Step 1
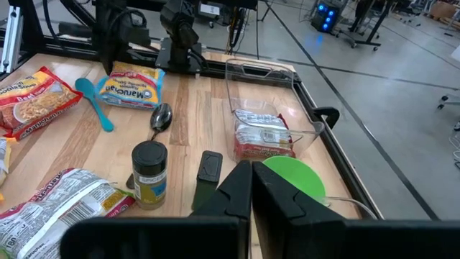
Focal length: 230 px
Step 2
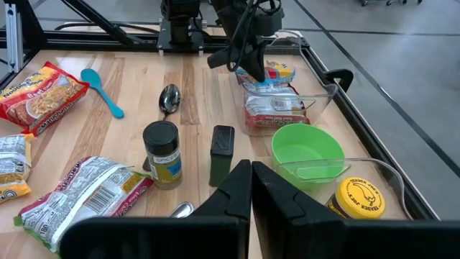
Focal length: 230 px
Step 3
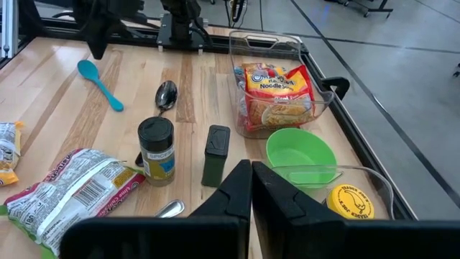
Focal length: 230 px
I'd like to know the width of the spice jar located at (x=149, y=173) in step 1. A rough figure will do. About 41mm.
